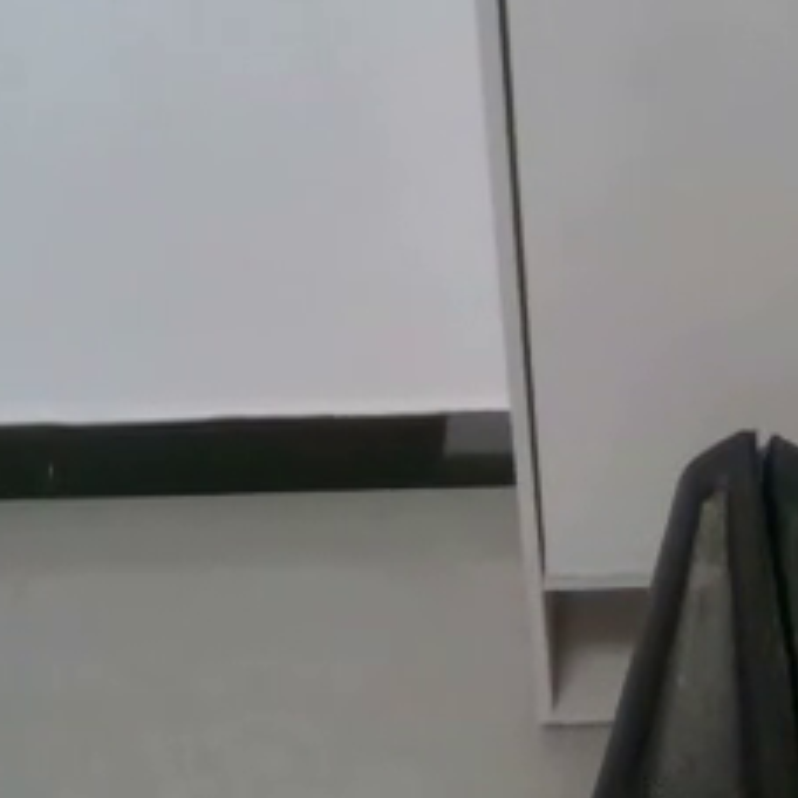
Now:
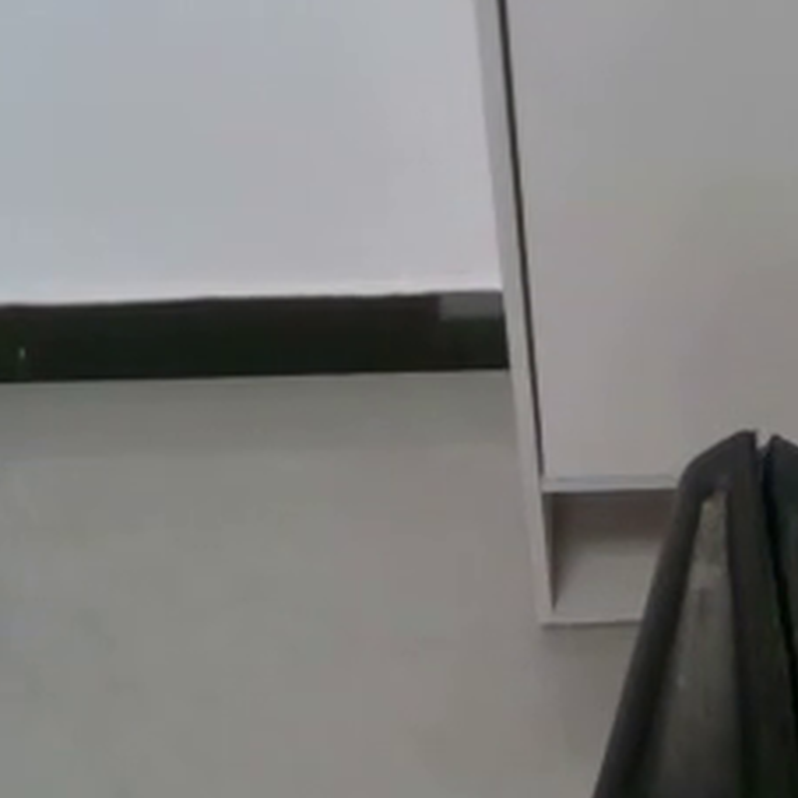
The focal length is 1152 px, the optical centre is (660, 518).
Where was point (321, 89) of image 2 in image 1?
[342, 226]
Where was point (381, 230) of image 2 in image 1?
[394, 354]
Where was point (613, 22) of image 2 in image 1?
[609, 156]
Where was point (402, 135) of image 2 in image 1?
[416, 267]
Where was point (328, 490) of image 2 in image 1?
[338, 598]
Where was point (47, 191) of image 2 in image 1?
[84, 319]
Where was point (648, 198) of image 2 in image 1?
[642, 312]
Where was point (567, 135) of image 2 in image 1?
[568, 255]
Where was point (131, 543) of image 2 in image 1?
[147, 649]
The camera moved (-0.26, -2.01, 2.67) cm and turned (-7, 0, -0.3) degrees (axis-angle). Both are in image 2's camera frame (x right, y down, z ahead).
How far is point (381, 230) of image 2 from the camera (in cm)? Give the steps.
Match in image 1: (394, 354)
Lens distortion: small
Without the rotation = (394, 354) rotated by (7, 0, 0.3) degrees = (388, 206)
Parallax in y = 206 - 230 = -24 px
Pixels from centre = 206 - 518 = -312 px
Depth = (focal length · move down - pixels from centre · move ahead) / parallax = (1152 · (-2.01) - (-312) · 2.67) / (-24) = (-2315.52 - (-833.04)) / (-24) = -1482.48 / (-24) = 61.8 cm
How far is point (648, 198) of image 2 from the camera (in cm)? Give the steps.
Match in image 1: (642, 312)
Lens distortion: small
Without the rotation = (642, 312) rotated by (7, 0, 0.3) degrees = (643, 163)
Parallax in y = 163 - 198 = -35 px
Pixels from centre = 163 - 518 = -355 px
Depth = (focal length · move down - pixels from centre · move ahead) / parallax = (1152 · (-2.01) - (-355) · 2.67) / (-35) = (-2315.52 - (-947.85)) / (-35) = -1367.67 / (-35) = 39.1 cm
